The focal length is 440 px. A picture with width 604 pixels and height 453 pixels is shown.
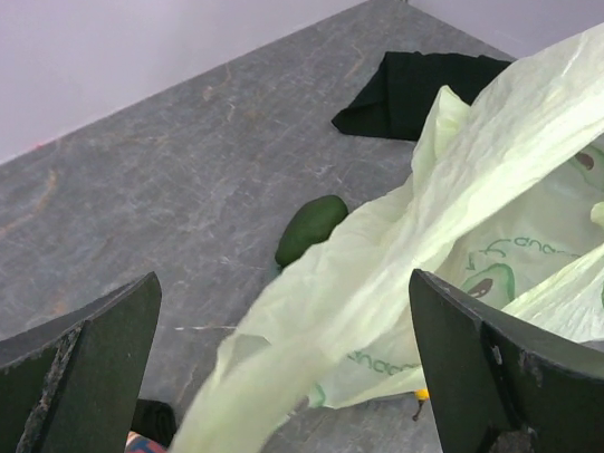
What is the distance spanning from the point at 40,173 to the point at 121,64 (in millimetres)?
197

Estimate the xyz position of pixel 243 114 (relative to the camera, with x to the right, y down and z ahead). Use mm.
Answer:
(-91, -175, 681)

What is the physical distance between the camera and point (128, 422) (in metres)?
0.12

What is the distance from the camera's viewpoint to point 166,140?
63.9cm

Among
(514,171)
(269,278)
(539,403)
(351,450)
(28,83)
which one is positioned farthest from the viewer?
(28,83)

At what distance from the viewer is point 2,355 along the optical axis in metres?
0.08

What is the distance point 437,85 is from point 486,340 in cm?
66.6

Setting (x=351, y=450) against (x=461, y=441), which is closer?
(x=461, y=441)

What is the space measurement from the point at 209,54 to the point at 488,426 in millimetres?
748

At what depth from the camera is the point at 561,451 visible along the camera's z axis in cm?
6.8

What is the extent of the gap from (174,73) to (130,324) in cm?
67.1

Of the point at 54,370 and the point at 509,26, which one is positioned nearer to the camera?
the point at 54,370

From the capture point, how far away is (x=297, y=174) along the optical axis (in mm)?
607

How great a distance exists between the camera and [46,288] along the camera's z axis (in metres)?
0.49

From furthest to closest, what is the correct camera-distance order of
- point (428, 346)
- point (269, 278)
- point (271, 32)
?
point (271, 32) > point (269, 278) > point (428, 346)

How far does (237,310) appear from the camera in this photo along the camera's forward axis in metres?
0.48

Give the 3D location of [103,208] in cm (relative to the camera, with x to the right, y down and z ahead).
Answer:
(-25.8, -2.4, 55.8)

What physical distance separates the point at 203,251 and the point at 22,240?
0.23 meters

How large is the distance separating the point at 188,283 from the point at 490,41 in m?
0.76

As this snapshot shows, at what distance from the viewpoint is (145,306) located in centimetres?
13.1

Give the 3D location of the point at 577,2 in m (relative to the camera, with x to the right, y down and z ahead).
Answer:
(0.454, -0.369, 0.728)

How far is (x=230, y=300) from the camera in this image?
48.8cm

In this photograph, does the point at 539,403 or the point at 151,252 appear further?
the point at 151,252
